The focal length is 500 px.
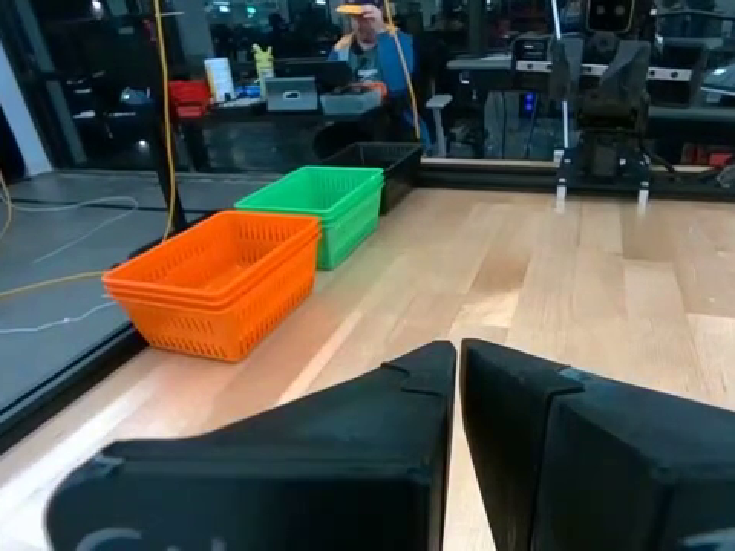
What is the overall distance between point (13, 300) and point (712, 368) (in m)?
2.584

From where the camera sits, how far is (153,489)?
0.117 feet

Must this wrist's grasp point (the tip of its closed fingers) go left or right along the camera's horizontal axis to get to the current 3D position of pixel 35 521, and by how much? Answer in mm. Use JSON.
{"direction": "left", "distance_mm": 231}

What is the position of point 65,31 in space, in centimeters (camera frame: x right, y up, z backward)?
(-162.2, 131.6, -281.0)

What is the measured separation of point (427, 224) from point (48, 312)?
1935mm

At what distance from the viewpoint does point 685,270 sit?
539 millimetres

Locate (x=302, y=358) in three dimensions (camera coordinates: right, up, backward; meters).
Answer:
(-0.060, -0.078, -0.472)

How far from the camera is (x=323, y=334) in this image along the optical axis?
19.99 inches

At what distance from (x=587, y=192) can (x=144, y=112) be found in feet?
8.158

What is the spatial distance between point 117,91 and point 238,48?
73.2 cm

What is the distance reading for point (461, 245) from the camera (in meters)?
0.675

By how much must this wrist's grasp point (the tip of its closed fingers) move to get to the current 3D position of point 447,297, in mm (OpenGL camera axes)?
(70, -5, -439)

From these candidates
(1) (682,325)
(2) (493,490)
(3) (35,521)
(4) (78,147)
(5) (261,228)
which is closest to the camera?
(2) (493,490)

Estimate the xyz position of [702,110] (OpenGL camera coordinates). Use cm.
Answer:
(65.7, 32.4, -91.4)

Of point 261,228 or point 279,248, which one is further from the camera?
point 261,228

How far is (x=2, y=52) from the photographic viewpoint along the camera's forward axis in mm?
2893

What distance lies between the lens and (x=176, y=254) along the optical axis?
0.557 meters

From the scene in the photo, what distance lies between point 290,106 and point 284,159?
35.36 inches

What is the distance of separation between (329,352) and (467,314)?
147 millimetres

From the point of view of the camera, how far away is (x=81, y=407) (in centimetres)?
44.0

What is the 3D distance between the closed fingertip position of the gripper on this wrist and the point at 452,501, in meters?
0.239

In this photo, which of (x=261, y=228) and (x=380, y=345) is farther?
(x=261, y=228)

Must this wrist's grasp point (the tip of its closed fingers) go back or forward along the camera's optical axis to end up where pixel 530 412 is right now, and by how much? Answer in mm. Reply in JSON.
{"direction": "back", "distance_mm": 41}

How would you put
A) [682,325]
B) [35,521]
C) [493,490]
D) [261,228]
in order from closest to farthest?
[493,490] < [35,521] < [682,325] < [261,228]

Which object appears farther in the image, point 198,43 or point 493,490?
point 198,43

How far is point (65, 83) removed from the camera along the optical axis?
9.609 ft

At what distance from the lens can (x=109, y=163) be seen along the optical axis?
3.108 meters
